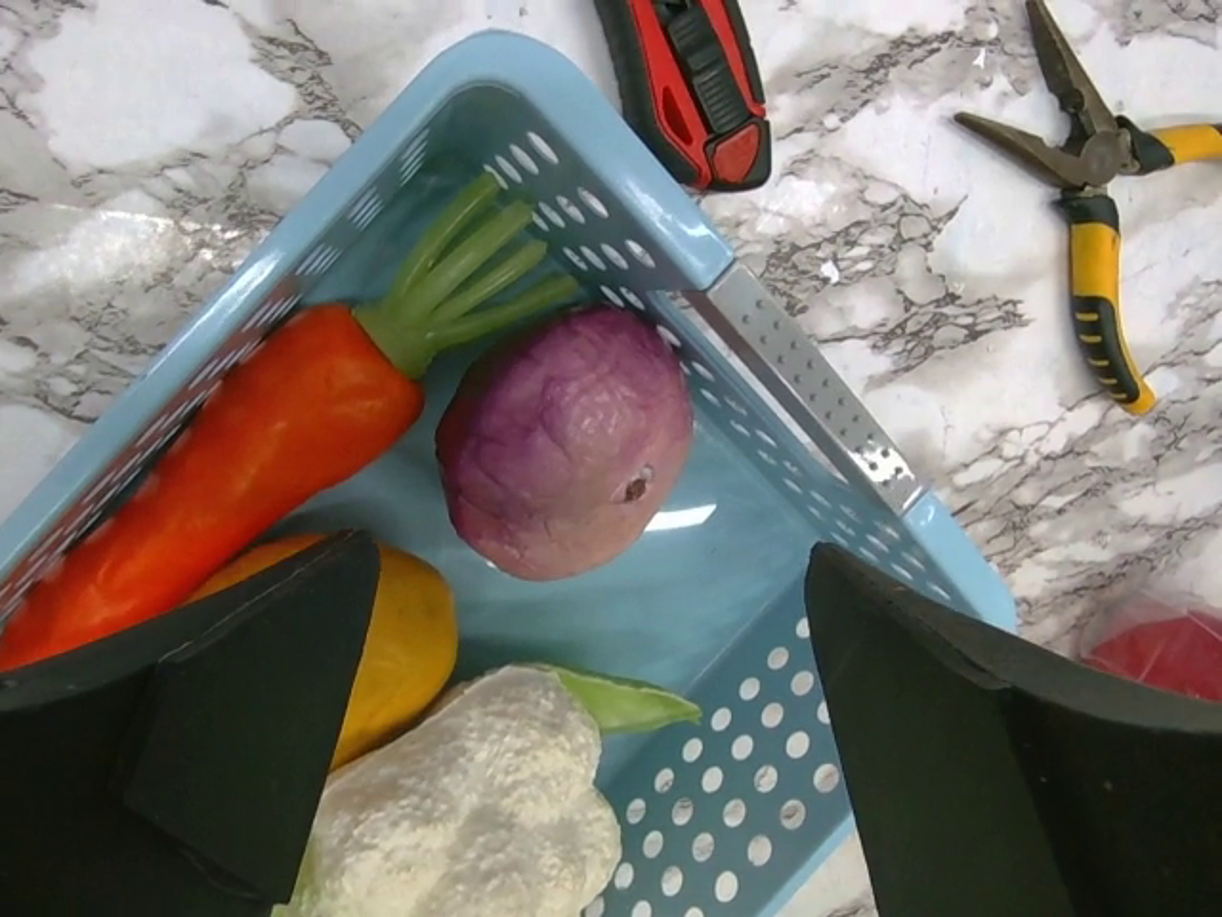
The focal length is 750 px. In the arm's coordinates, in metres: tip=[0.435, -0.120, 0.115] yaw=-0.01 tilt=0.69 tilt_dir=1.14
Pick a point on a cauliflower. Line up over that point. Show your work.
Cauliflower: at (478, 816)
Going straight down, the gripper lands at: (548, 516)
Error right in the picture: about -0.021 m
Error up in the picture: about -0.075 m
Picture right, in the arm's axes = (cos(yaw), sin(yaw)) = (cos(-0.01), sin(-0.01)) = (1.000, -0.010)
Picture up, in the arm's axes = (-sin(yaw), cos(yaw)) = (0.010, 1.000)
Move = error right * picture right + error up * picture up = -0.021 * (1.000, -0.010) + (-0.075) * (0.010, 1.000) = (-0.022, -0.075) m
New position = tip + move = (0.435, -0.120) + (-0.022, -0.075) = (0.413, -0.195) m
Distance to move = sqrt((-0.022)^2 + (-0.075)^2) = 0.078 m
Lined up to begin with (within 0.02 m)? 0.078 >= 0.02, so no
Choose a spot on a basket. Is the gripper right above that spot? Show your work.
Basket: at (732, 803)
Going straight down, the gripper lands at: (548, 516)
Error right in the picture: about 0.062 m
Error up in the picture: about -0.110 m
Picture right, in the arm's axes = (cos(yaw), sin(yaw)) = (cos(-0.01), sin(-0.01)) = (1.000, -0.010)
Picture up, in the arm's axes = (-sin(yaw), cos(yaw)) = (0.010, 1.000)
Move = error right * picture right + error up * picture up = 0.062 * (1.000, -0.010) + (-0.110) * (0.010, 1.000) = (0.061, -0.111) m
New position = tip + move = (0.435, -0.120) + (0.061, -0.111) = (0.496, -0.231) m
Distance to move = sqrt(0.061^2 + (-0.111)^2) = 0.127 m
Lined up (within 0.02 m)? 0.127 >= 0.02, so no
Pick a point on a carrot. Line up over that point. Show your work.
Carrot: at (329, 392)
Going straight down, the gripper lands at: (548, 516)
Error right in the picture: about -0.047 m
Error up in the picture: about 0.029 m
Picture right, in the arm's axes = (cos(yaw), sin(yaw)) = (cos(-0.01), sin(-0.01)) = (1.000, -0.010)
Picture up, in the arm's axes = (-sin(yaw), cos(yaw)) = (0.010, 1.000)
Move = error right * picture right + error up * picture up = -0.047 * (1.000, -0.010) + 0.029 * (0.010, 1.000) = (-0.047, 0.029) m
New position = tip + move = (0.435, -0.120) + (-0.047, 0.029) = (0.388, -0.091) m
Distance to move = sqrt((-0.047)^2 + 0.029^2) = 0.055 m
Lined up to begin with (within 0.02 m)? 0.055 >= 0.02, so no
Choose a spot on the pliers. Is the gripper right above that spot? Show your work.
Pliers: at (1104, 148)
Going straight down, the gripper lands at: (548, 516)
Error right in the picture: about 0.214 m
Error up in the picture: about 0.099 m
Picture right, in the arm's axes = (cos(yaw), sin(yaw)) = (cos(-0.01), sin(-0.01)) = (1.000, -0.010)
Picture up, in the arm's axes = (-sin(yaw), cos(yaw)) = (0.010, 1.000)
Move = error right * picture right + error up * picture up = 0.214 * (1.000, -0.010) + 0.099 * (0.010, 1.000) = (0.215, 0.097) m
New position = tip + move = (0.435, -0.120) + (0.215, 0.097) = (0.650, -0.023) m
Distance to move = sqrt(0.215^2 + 0.097^2) = 0.236 m
Lined up (within 0.02 m)? 0.236 >= 0.02, so no
